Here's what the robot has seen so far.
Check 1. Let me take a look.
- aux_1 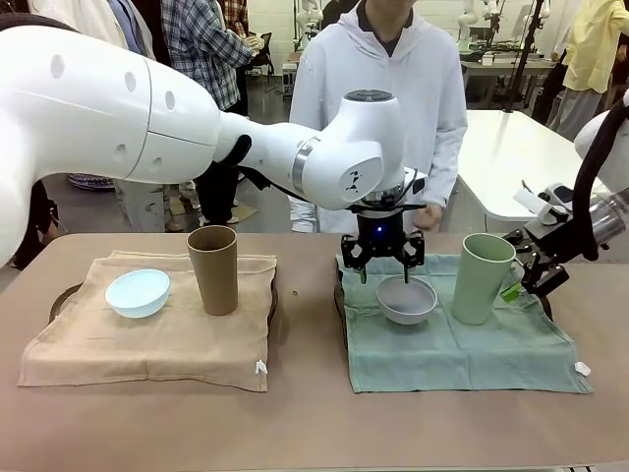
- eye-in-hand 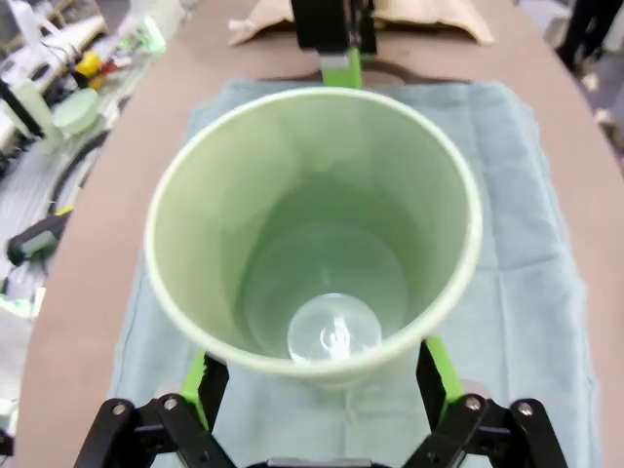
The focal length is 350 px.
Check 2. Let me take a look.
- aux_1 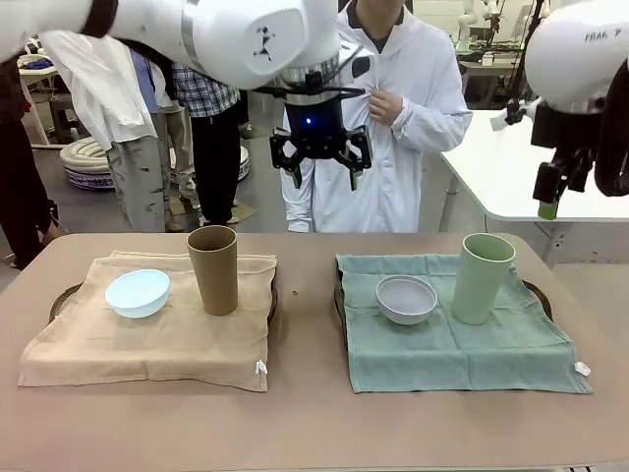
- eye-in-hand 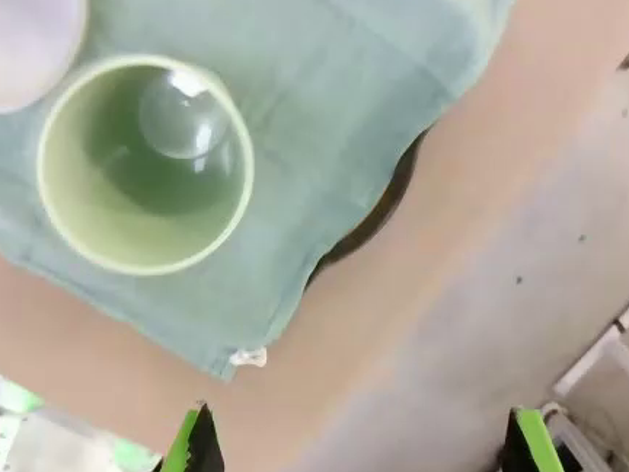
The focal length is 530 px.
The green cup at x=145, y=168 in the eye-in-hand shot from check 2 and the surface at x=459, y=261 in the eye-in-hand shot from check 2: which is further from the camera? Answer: Comparing the green cup at x=145, y=168 in the eye-in-hand shot from check 2 with the surface at x=459, y=261 in the eye-in-hand shot from check 2, the object at greater depth is the surface at x=459, y=261 in the eye-in-hand shot from check 2.
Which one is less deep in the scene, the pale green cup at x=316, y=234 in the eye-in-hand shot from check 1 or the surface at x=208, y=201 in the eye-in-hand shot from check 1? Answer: Depth-wise, of the pale green cup at x=316, y=234 in the eye-in-hand shot from check 1 and the surface at x=208, y=201 in the eye-in-hand shot from check 1, the nearer is the surface at x=208, y=201 in the eye-in-hand shot from check 1.
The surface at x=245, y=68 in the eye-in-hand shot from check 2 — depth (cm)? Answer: The depth of the surface at x=245, y=68 in the eye-in-hand shot from check 2 is 33.7 cm.
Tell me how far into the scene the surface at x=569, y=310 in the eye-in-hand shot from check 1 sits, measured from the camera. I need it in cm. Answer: The camera depth at the surface at x=569, y=310 in the eye-in-hand shot from check 1 is 19.3 cm.
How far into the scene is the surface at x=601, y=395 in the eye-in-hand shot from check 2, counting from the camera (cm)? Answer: Seen from the camera, the surface at x=601, y=395 in the eye-in-hand shot from check 2 lies at a depth of 172.0 cm.
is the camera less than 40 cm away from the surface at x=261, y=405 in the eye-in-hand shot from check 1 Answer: Yes.
